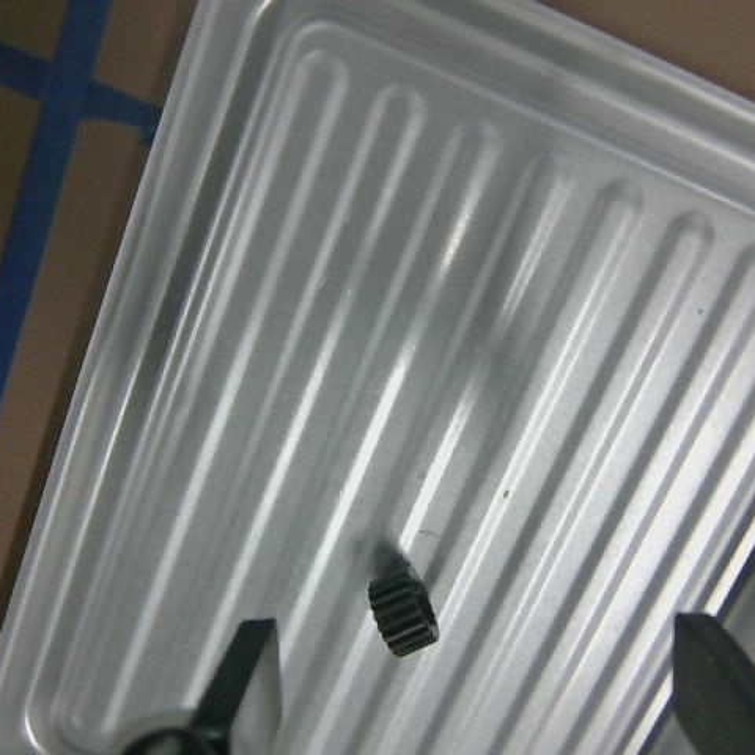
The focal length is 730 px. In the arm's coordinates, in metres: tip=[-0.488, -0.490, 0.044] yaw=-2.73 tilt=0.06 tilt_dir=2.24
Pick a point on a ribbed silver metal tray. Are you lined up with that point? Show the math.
Ribbed silver metal tray: pixel (480, 294)
Spot straight below the gripper: (458, 555)
Error right in the picture ~ 0.007 m
Error up in the picture ~ 0.072 m
Picture right, in the arm's axes = (cos(yaw), sin(yaw)) = (cos(-2.73), sin(-2.73)) = (-0.916, -0.400)
Picture up, in the arm's axes = (-sin(yaw), cos(yaw)) = (0.400, -0.916)
Move = error right * picture right + error up * picture up = 0.007 * (-0.916, -0.400) + 0.072 * (0.400, -0.916) = (0.022, -0.069) m
New position = tip + move = (-0.488, -0.490) + (0.022, -0.069) = (-0.466, -0.559) m
Distance to move = sqrt(0.022**2 + (-0.069)**2) = 0.072 m
Lined up (within 0.02 m)? 0.072 >= 0.02, so no
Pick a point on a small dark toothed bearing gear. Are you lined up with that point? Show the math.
Small dark toothed bearing gear: pixel (400, 598)
Spot straight below the gripper: (458, 555)
Error right in the picture ~ -0.016 m
Error up in the picture ~ -0.004 m
Picture right, in the arm's axes = (cos(yaw), sin(yaw)) = (cos(-2.73), sin(-2.73)) = (-0.916, -0.400)
Picture up, in the arm's axes = (-sin(yaw), cos(yaw)) = (0.400, -0.916)
Move = error right * picture right + error up * picture up = -0.016 * (-0.916, -0.400) + (-0.004) * (0.400, -0.916) = (0.013, 0.010) m
New position = tip + move = (-0.488, -0.490) + (0.013, 0.010) = (-0.475, -0.480) m
Distance to move = sqrt(0.013**2 + 0.010**2) = 0.016 m
Lined up (within 0.02 m)? 0.016 < 0.02, so yes
